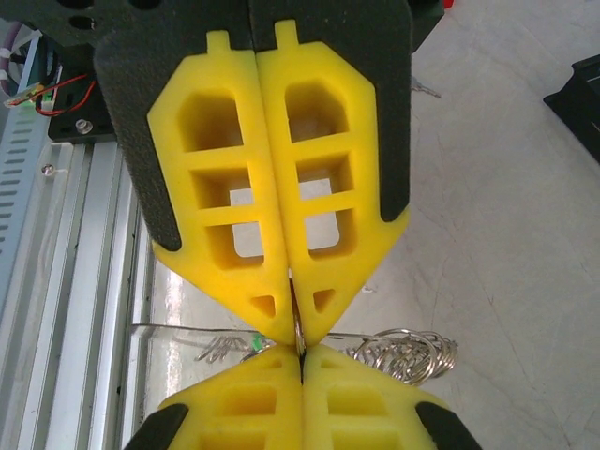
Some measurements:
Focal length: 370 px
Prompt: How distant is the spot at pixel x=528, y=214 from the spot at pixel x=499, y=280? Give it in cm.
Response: approximately 7 centimetres

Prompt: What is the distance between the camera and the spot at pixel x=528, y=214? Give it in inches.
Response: approximately 12 inches

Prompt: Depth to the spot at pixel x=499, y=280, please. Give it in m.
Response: approximately 0.28 metres

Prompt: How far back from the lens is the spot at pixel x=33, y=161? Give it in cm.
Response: approximately 33 centimetres

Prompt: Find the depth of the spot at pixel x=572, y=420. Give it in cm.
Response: approximately 24 centimetres

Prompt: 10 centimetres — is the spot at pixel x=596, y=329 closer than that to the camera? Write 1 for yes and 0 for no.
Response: 0

